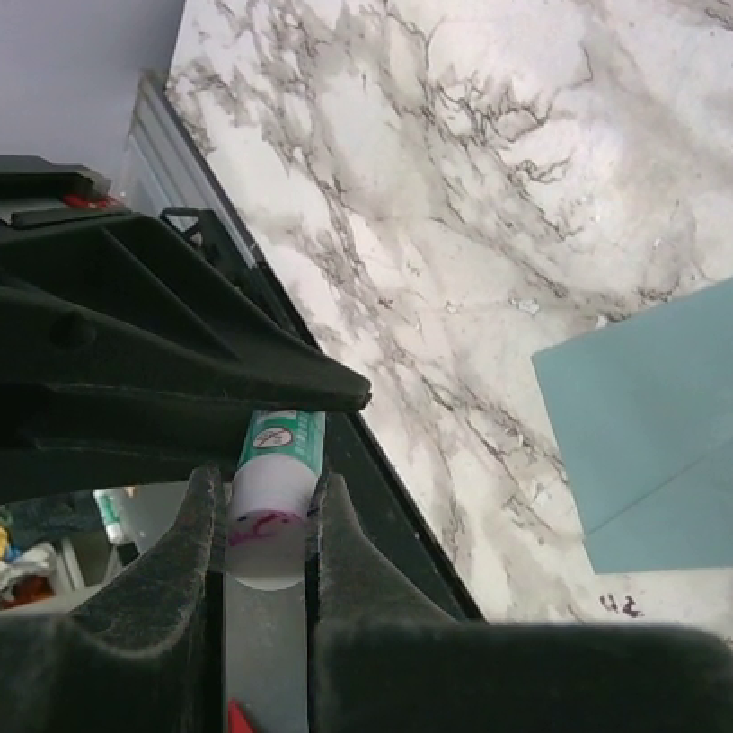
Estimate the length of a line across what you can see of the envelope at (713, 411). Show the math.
Real size ≈ 11.3 cm
Edge pixels: (707, 290), (722, 564)
Apparent size = sqrt((722 - 707)^2 + (564 - 290)^2) = 274 px
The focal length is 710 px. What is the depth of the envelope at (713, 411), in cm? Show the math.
Depth = focal length * real size / apparent size = 710 * 11.3 / 274 = 29.3 cm
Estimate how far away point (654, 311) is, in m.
0.300
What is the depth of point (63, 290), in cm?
16.9
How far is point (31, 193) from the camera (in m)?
0.171
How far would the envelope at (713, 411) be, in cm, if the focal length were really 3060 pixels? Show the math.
Depth = focal length * real size / apparent size = 3060 * 11.3 / 274 = 126.2 cm
